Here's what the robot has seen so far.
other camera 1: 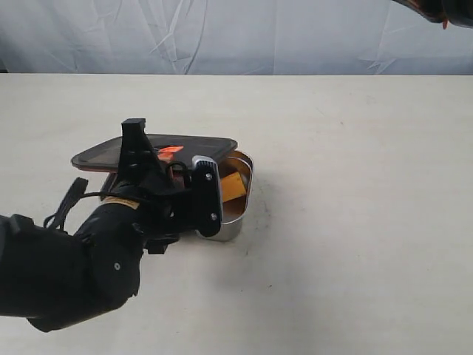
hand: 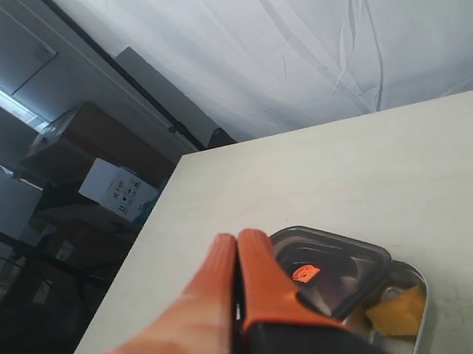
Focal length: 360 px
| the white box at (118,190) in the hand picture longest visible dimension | 0.31 m |
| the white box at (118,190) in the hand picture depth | 1.71 m |
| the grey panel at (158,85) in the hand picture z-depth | 1.05 m |
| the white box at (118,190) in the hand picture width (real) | 0.21 m |
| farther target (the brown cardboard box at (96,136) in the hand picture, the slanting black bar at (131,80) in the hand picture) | the brown cardboard box |
